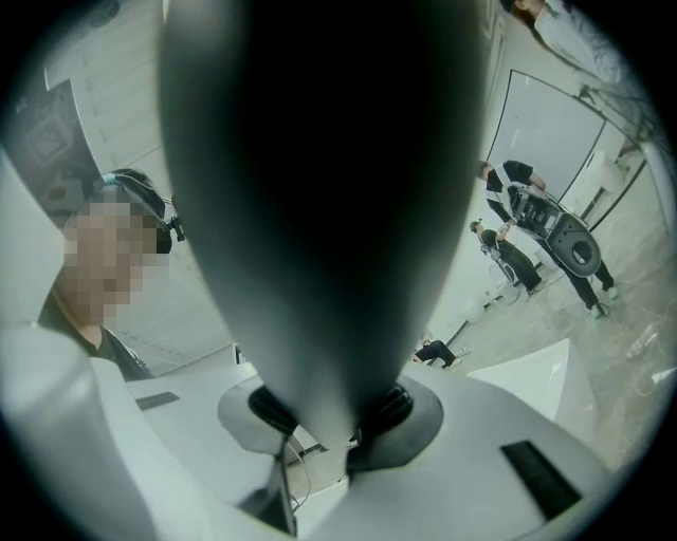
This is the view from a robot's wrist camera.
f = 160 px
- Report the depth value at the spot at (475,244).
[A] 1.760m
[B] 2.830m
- B
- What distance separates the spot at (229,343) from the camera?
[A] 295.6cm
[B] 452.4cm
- A
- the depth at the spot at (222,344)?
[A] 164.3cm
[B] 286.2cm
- B
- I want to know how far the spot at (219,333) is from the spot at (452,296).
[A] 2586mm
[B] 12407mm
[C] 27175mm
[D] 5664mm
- D
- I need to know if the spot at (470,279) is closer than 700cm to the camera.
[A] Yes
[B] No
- A
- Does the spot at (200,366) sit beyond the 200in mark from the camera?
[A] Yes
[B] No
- B
